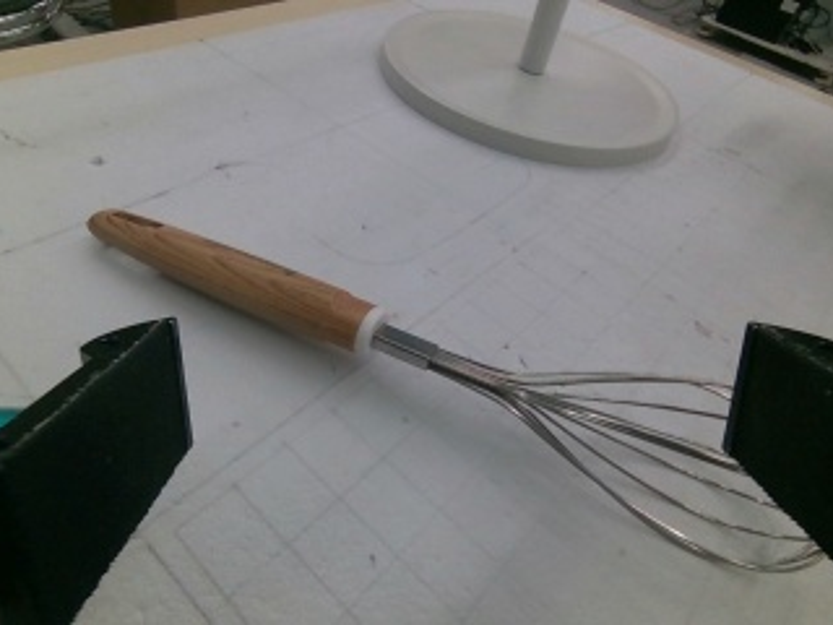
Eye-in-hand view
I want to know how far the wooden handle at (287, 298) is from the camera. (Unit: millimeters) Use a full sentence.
The wooden handle at (287, 298) appears at a camera distance of 189 mm.

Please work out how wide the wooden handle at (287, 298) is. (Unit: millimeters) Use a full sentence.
From the image, the width of the wooden handle at (287, 298) is estimated at 18 mm.

